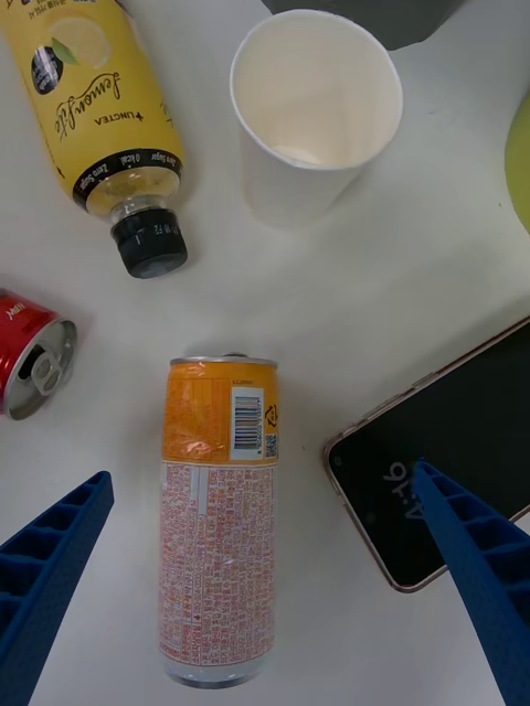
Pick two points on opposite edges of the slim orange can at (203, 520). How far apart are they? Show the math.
Physical size: about 4.9 cm
Opposite edges: (160, 519), (274, 522)
Size in the image = sqrt((274 - 160)^2 + (522 - 519)^2) = 114 px
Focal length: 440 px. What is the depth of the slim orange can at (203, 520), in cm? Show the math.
Distance from the camera = focal length * physical size / size in the image = 440 * 4.9 / 114 = 18.9 cm
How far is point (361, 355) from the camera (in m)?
0.25
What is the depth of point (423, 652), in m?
0.23
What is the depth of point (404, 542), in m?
0.20
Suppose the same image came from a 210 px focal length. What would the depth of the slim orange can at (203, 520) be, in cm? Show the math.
Distance from the camera = focal length * physical size / size in the image = 210 * 4.9 / 114 = 9.0 cm
